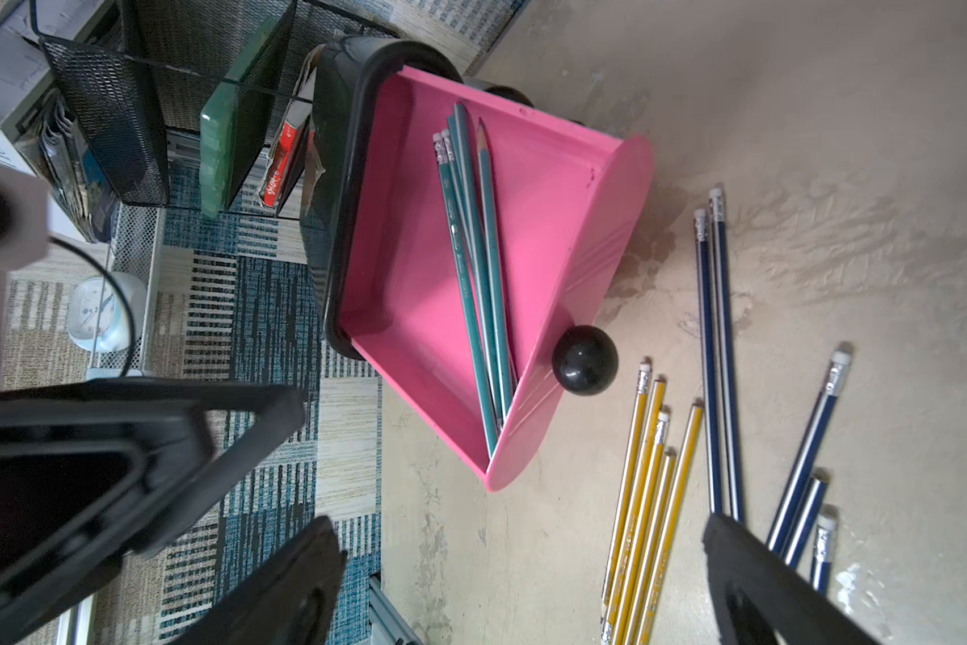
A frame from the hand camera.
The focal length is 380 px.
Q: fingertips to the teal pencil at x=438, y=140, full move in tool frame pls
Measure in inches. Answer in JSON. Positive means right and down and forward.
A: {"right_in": -2.1, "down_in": -3.0, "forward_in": 7.9}
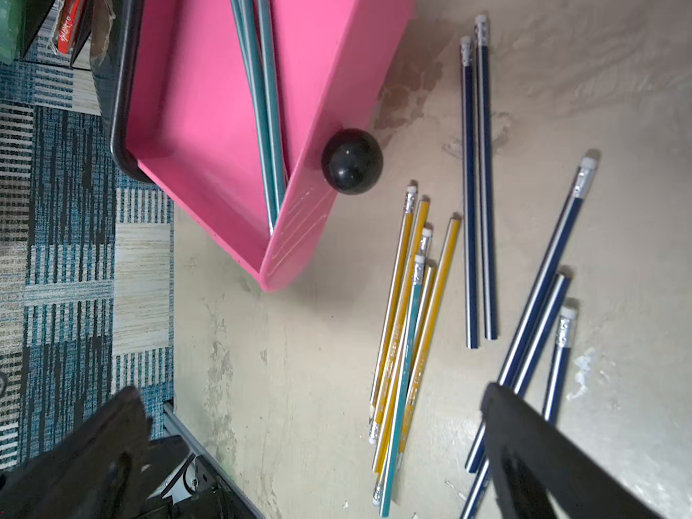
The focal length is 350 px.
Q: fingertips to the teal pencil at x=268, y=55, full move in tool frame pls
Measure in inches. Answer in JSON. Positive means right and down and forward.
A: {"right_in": -1.2, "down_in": -2.7, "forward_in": 6.7}
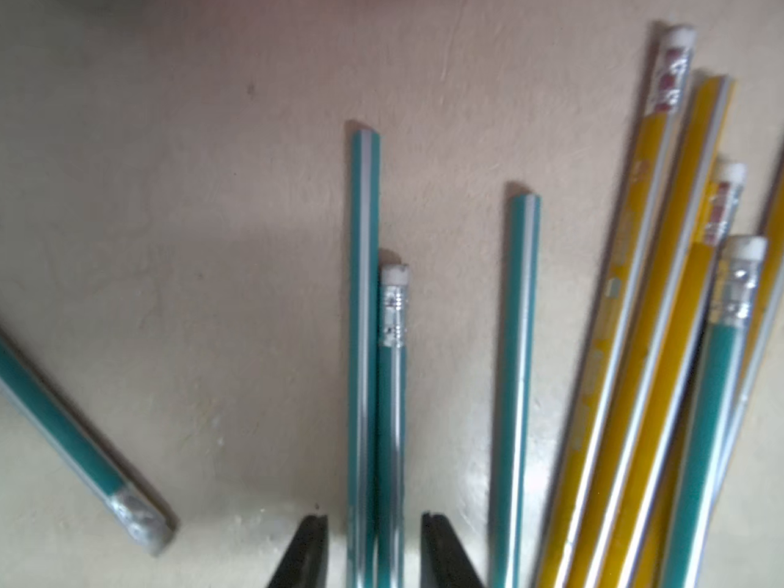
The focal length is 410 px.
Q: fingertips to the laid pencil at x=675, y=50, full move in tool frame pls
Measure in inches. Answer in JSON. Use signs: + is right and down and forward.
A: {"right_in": 2.7, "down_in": -3.7, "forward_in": 1.9}
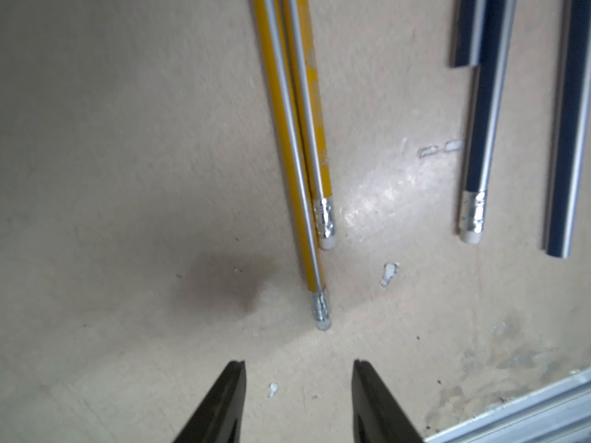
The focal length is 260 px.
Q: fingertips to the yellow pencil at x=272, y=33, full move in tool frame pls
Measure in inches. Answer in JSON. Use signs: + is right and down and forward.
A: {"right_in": -0.4, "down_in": -4.0, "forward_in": 1.1}
